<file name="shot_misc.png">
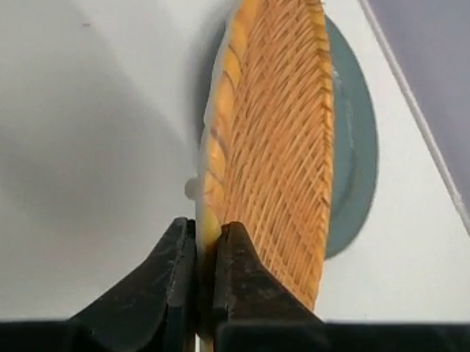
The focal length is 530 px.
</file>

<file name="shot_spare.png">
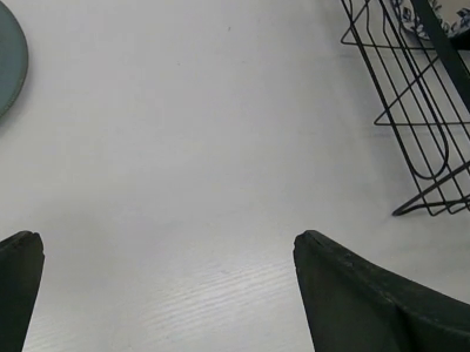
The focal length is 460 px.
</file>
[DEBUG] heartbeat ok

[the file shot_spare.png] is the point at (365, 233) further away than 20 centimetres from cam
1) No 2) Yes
2)
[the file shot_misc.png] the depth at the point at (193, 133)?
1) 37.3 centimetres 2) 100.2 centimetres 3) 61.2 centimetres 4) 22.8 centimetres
1)
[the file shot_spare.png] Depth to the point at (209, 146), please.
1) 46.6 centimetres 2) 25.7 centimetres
1)
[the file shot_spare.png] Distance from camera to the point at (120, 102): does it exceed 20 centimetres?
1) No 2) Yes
2)
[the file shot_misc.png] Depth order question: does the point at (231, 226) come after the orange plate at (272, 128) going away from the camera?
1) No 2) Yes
1)
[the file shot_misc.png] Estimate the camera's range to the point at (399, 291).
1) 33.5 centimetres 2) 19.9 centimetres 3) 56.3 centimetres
3)
